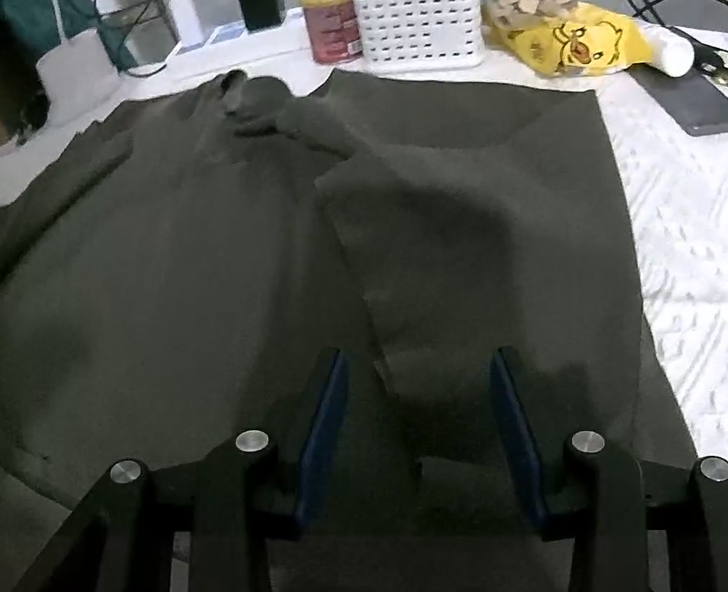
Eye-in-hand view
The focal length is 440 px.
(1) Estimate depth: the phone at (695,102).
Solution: 21.8 cm
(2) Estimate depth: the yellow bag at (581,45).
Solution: 23.8 cm
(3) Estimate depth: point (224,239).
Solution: 22.8 cm
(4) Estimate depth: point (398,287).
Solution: 18.2 cm
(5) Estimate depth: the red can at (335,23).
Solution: 30.8 cm
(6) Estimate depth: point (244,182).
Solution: 25.0 cm
